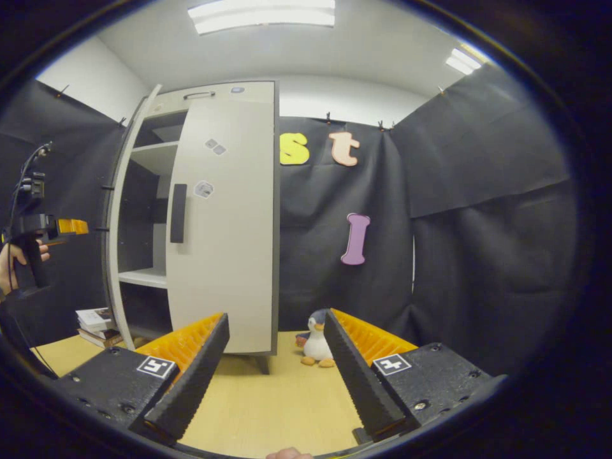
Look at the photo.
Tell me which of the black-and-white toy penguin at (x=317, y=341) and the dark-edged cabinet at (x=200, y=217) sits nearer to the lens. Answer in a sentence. Comparing how far the black-and-white toy penguin at (x=317, y=341) and the dark-edged cabinet at (x=200, y=217) are from the camera, the nearer is the dark-edged cabinet.
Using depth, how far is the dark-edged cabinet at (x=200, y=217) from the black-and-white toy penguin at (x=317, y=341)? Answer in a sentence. As the crow flies, the dark-edged cabinet at (x=200, y=217) to the black-and-white toy penguin at (x=317, y=341) is 0.606 m.
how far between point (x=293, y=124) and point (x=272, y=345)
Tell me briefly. The 3D distance between point (x=293, y=124) and point (x=272, y=345) comes to 1.268 m.
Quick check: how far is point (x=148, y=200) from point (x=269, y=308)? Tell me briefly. Straight-line distance, point (x=148, y=200) to point (x=269, y=308): 0.639 m.
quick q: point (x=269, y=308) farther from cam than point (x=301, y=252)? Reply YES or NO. NO
